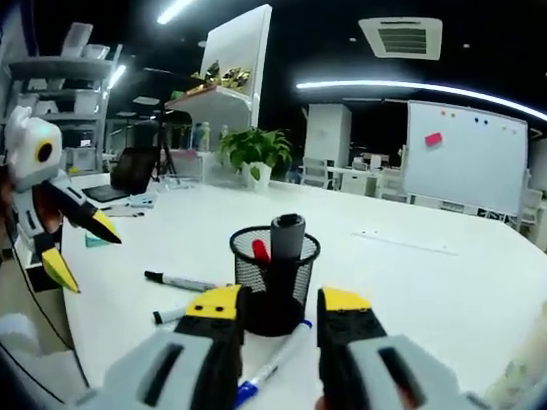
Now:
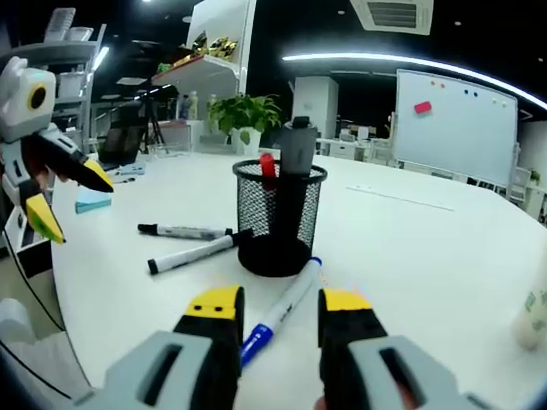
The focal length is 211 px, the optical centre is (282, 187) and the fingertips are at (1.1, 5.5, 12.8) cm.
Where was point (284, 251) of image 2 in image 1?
[278, 311]
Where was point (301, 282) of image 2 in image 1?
[290, 345]
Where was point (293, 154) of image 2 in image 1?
[281, 247]
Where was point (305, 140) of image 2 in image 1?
[294, 235]
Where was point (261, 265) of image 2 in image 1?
[256, 324]
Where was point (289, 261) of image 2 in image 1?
[282, 320]
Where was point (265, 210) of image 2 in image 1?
[261, 278]
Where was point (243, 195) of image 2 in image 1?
[240, 269]
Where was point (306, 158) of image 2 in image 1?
[296, 246]
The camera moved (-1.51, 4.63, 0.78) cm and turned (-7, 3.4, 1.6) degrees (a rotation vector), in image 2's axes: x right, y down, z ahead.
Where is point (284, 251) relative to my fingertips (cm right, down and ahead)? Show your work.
Same point in image 1: (278, 311)
Lens distortion: too large to triangulate
Estimated depth ≈ 18.0 cm
Right of the camera ≈ 0.1 cm
Down from the camera ≈ 5.7 cm
Offset = (right, down, depth) - fingertips = (0.1, 5.7, 18.0) - (1.1, 5.5, 12.8) = (-1.0, 0.2, 5.2) cm
Between the fingers? no
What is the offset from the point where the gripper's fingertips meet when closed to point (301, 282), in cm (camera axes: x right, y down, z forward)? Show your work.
Same point in image 1: (290, 345)
Lens distortion: too large to triangulate
Estimated depth ≈ 16.5 cm
Right of the camera ≈ 1.6 cm
Down from the camera ≈ 8.1 cm
Offset = (right, down, depth) - fingertips = (1.6, 8.1, 16.5) - (1.1, 5.5, 12.8) = (0.5, 2.6, 3.7) cm
Between the fingers? no
